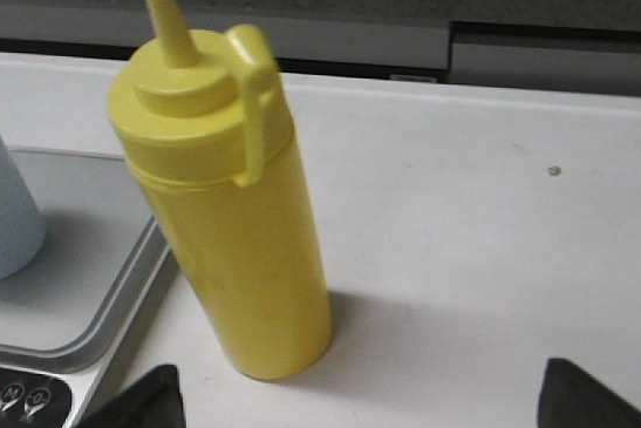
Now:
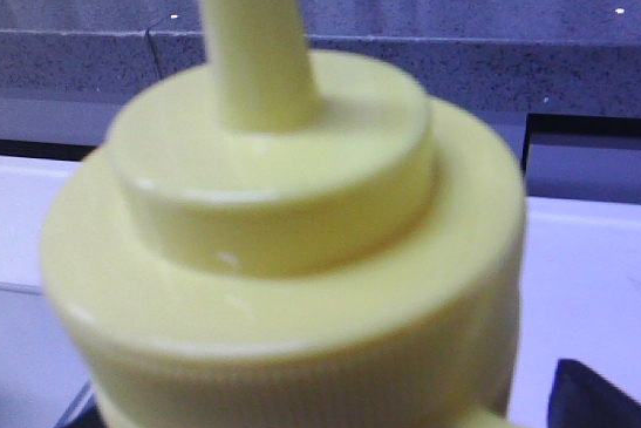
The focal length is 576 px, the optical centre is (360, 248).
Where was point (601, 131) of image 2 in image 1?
[504, 33]
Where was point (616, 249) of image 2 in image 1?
[507, 123]
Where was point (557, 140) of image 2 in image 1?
[471, 40]
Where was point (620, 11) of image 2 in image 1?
out of view
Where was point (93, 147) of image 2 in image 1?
[105, 47]
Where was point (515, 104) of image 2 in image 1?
[437, 13]
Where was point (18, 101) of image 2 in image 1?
[40, 10]
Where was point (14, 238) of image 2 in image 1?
[60, 124]
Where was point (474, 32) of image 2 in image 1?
out of view
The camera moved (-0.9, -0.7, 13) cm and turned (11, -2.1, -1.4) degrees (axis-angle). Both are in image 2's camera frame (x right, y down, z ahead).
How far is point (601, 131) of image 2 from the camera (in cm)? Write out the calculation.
Match in image 1: (504, 33)
Lens distortion: small
With the camera's turn undone = (504, 33) rotated by (-11, 2.1, 1.4) degrees = (523, 154)
Shift in x = 523 − 601 = -78 px
Pixels from centre = 523 − 360 = 163 px
Depth = (focal length × move right − pixels from centre × move ahead) ÷ shift = (576 × (-0.9) − 163 × 13) ÷ (-78) = (-518.4 − 2119) ÷ (-78) = -2637.4 ÷ (-78) = 33.8 cm
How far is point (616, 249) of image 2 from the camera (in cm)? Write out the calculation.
Match in image 1: (507, 123)
Lens distortion: small
With the camera's turn undone = (507, 123) rotated by (-11, 2.1, 1.4) degrees = (528, 239)
Shift in x = 528 − 616 = -88 px
Pixels from centre = 528 − 360 = 168 px
Depth = (focal length × move right − pixels from centre × move ahead) ÷ shift = (576 × (-0.9) − 168 × 13) ÷ (-88) = (-518.4 − 2184) ÷ (-88) = -2702.4 ÷ (-88) = 30.7 cm
